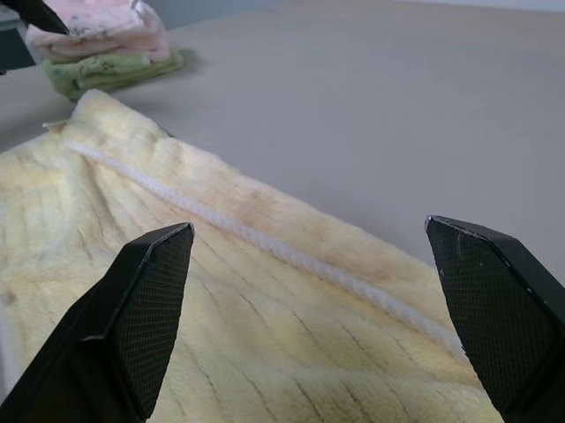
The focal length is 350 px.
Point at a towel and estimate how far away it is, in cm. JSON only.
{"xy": [107, 72], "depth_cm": 45.6}
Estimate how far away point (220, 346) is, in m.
0.15
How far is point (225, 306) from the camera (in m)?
0.17
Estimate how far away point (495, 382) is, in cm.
7.0
